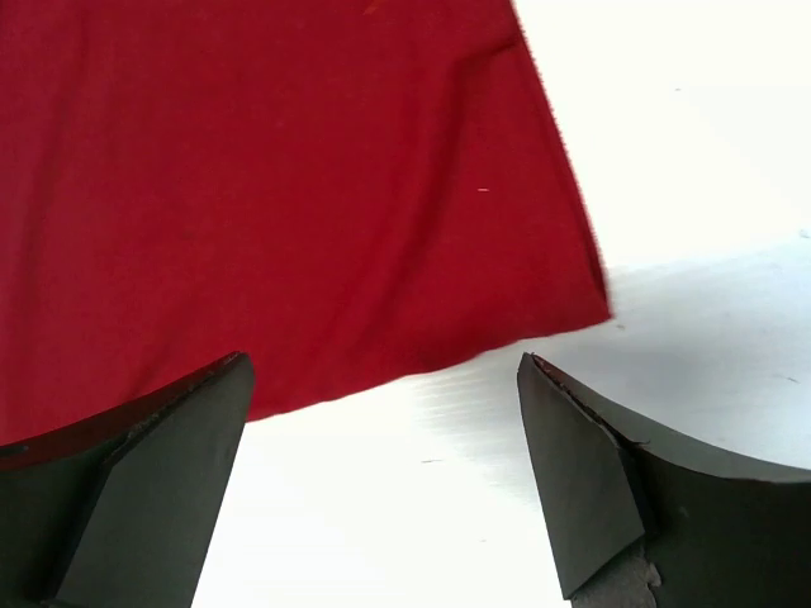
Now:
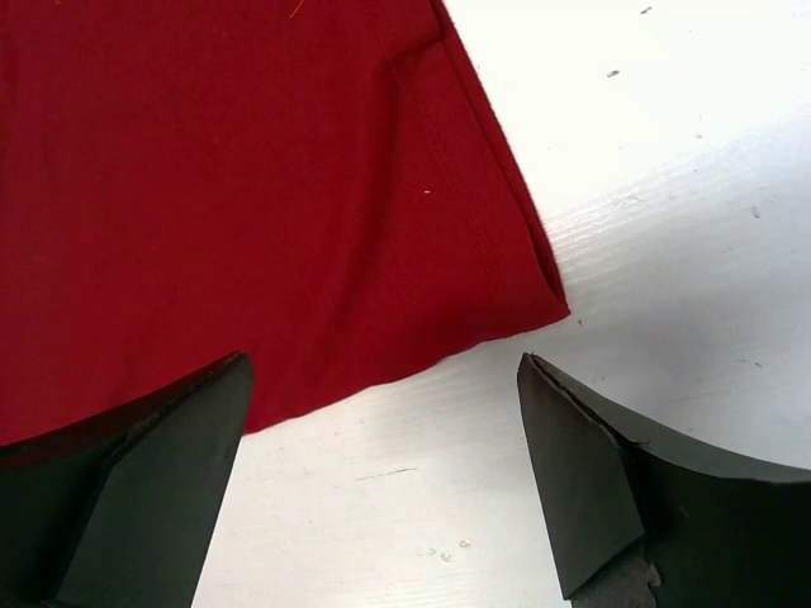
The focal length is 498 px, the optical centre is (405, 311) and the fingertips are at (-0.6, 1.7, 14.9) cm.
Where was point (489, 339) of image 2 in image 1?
[529, 337]
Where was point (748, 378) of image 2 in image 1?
[782, 392]
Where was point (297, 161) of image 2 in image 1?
[357, 151]
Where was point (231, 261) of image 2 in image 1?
[280, 245]
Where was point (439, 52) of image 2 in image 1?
[509, 57]
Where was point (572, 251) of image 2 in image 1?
[620, 258]
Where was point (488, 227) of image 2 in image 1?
[540, 228]
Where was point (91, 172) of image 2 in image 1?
[150, 150]
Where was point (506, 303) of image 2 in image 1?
[550, 303]
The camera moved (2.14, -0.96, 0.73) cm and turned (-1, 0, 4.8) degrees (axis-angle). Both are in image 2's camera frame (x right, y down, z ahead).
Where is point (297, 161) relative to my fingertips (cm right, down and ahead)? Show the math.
Match in image 1: (357, 151)
Lens distortion: small
With the camera's turn undone = (357, 151) rotated by (1, 0, -4.8) degrees = (343, 146)
Shift in x = 343 − 297 = 46 px
Pixels from centre = 343 − 405 = -62 px
Depth = (focal length × move right − pixels from centre × move ahead) / shift = (498 × 2.14 − (-62) × 0.73) / 46 = (1065.72 − (-45.26)) / 46 = 1110.98 / 46 = 24.2 cm
Right of the camera = (x − centre x) × depth / focal length = (297 − 405) × 24.2 / 498 = -5.2 cm
Down from the camera = (y − centre y) × depth / focal length = (161 − 311) × 24.2 / 498 = -7.3 cm
Offset = (right, down, depth) − fingertips = (-5.2, -7.3, 24.2) − (-0.6, 1.7, 14.9) = (-4.6, -9.0, 9.3) cm
Between the fingers? no
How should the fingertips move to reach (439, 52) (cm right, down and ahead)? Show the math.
Match in image 1: (509, 57)
Lens distortion: small
With the camera's turn undone = (509, 57) rotated by (1, 0, -4.8) degrees = (488, 38)
Shift in x = 488 − 439 = 49 px
Pixels from centre = 488 − 405 = 83 px
Depth = (focal length × move right − pixels from centre × move ahead) / shift = (498 × 2.14 − 83 × 0.73) / 49 = (1065.72 − 60.59) / 49 = 1005.13 / 49 = 20.5 cm
Right of the camera = (x − centre x) × depth / focal length = (439 − 405) × 20.5 / 498 = 1.4 cm
Down from the camera = (y − centre y) × depth / focal length = (52 − 311) × 20.5 / 498 = -10.7 cm
Offset = (right, down, depth) − fingertips = (1.4, -10.7, 20.5) − (-0.6, 1.7, 14.9) = (2.0, -12.4, 5.6) cm
Between the fingers? no
